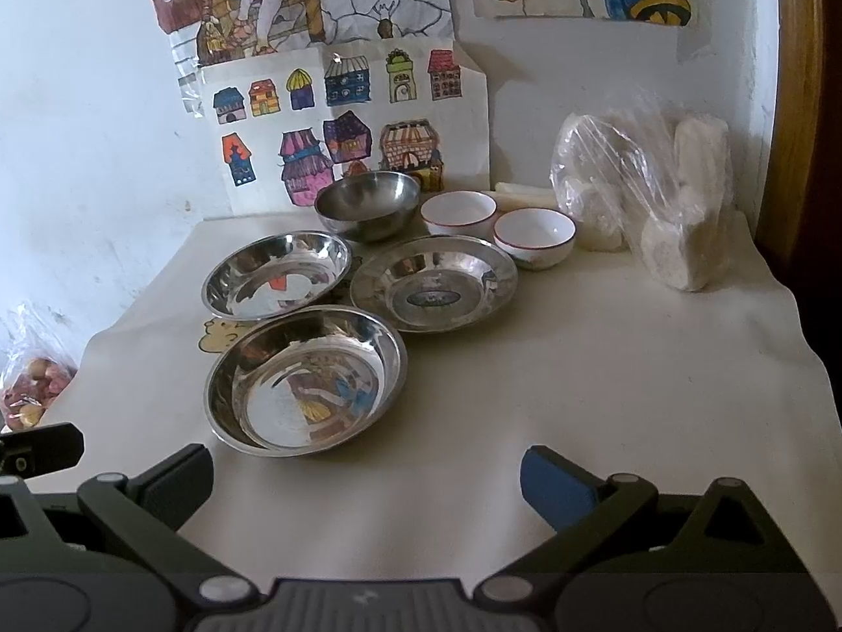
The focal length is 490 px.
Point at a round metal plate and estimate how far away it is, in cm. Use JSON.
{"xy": [431, 284], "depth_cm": 49.3}
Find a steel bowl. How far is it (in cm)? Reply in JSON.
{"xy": [312, 379], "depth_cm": 40.6}
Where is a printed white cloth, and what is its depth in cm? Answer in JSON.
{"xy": [626, 373], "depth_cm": 34.9}
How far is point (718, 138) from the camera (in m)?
0.362
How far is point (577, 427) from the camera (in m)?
0.324
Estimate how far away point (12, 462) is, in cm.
13.9
